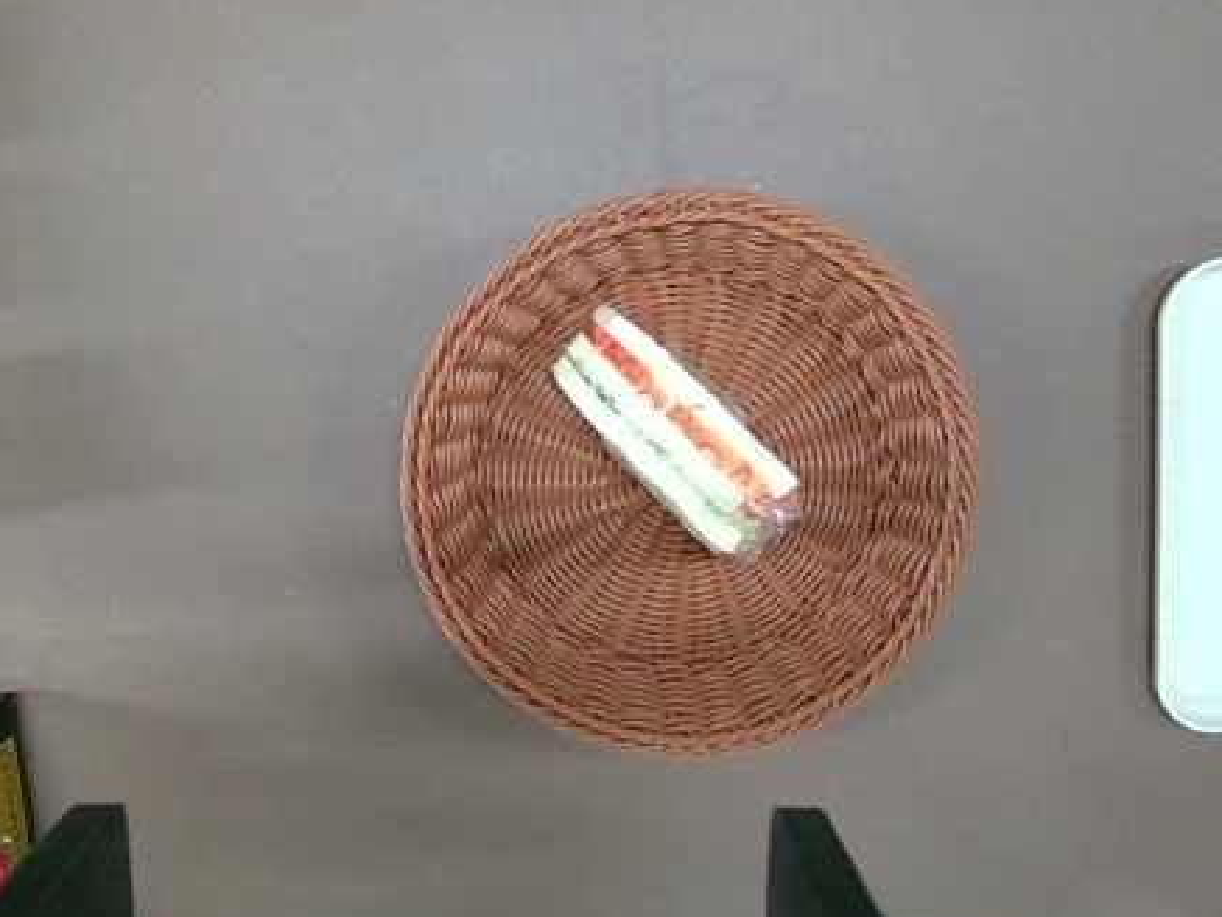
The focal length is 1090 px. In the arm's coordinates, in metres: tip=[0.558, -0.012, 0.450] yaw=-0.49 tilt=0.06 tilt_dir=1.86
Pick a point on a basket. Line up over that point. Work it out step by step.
Basket: pixel (560, 633)
Going straight down, the gripper lands at: (546, 473)
Error right in the image ≈ 0.007 m
Error up in the image ≈ -0.089 m
Image right, in the arm's axes = (cos(yaw), sin(yaw)) = (cos(-0.49), sin(-0.49)) = (0.882, -0.471)
Image up, in the arm's axes = (-sin(yaw), cos(yaw)) = (0.471, 0.882)
Move = error right × image right + error up × image up = 0.007 × (0.882, -0.471) + (-0.089) × (0.471, 0.882) = (-0.036, -0.082) m
Target = tip + move = (0.558, -0.012) + (-0.036, -0.082) = (0.522, -0.094) m
Distance to move = √((-0.036)² + (-0.082)²) = 0.090 m
Lined up before moving (within 0.02 m)? 0.090 ≥ 0.02, so no
